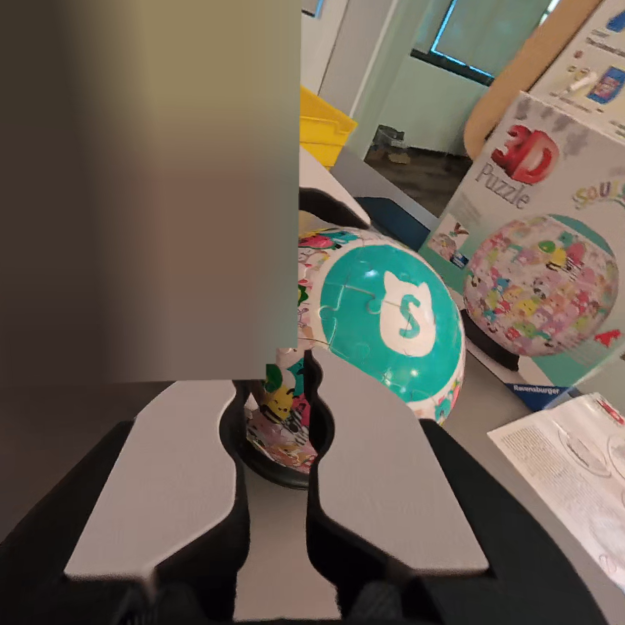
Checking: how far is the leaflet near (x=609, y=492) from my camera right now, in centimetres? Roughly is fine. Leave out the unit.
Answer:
32
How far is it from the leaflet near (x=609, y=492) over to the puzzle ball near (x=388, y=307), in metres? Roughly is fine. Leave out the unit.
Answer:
0.30
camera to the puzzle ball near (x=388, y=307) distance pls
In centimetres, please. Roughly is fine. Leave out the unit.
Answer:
16
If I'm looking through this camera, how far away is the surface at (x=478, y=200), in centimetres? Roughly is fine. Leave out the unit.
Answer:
39
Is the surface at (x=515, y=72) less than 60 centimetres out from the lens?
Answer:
Yes
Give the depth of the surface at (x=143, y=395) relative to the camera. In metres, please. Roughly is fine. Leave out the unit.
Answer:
0.23
